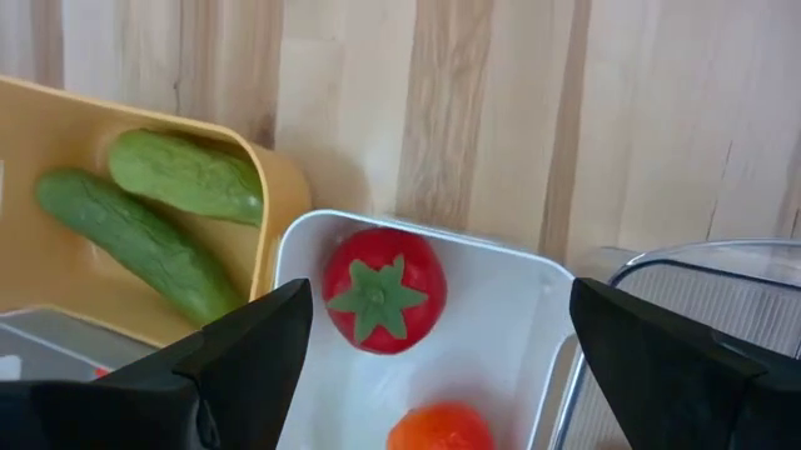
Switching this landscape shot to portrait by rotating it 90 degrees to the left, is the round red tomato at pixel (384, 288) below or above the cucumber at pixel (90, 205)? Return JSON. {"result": "above"}
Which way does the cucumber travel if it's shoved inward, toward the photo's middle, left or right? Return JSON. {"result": "right"}
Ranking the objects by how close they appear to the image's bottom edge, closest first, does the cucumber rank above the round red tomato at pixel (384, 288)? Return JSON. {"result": "no"}
